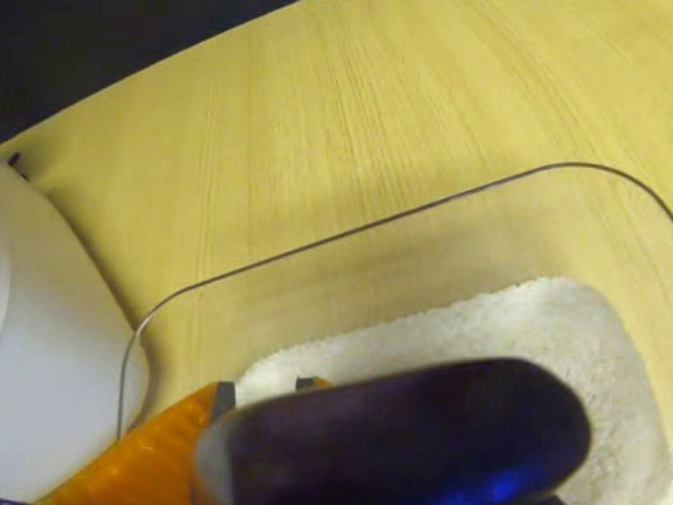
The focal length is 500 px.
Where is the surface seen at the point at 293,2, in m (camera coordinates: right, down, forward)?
(-0.037, -0.305, 0.468)

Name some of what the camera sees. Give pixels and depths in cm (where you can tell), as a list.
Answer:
- table (429, 67): 38.3 cm
- eggplant (391, 455)

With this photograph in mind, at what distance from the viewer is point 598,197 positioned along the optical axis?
0.279 m

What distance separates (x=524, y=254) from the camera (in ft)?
0.918

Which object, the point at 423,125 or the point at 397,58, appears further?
the point at 397,58

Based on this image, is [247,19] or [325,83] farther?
[247,19]

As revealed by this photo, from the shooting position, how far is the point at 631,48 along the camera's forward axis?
321mm

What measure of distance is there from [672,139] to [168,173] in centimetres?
41.4

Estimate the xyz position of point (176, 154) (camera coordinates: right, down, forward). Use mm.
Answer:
(-148, -102, 431)

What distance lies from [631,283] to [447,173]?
14.9cm

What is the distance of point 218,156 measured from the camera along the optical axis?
0.411 meters

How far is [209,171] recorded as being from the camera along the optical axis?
15.94 inches

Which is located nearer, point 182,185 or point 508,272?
point 508,272

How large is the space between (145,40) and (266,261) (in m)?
0.325

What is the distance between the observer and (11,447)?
172 millimetres

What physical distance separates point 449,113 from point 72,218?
0.366 meters

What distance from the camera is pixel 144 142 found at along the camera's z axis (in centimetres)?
45.7

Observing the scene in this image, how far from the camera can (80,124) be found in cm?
51.5
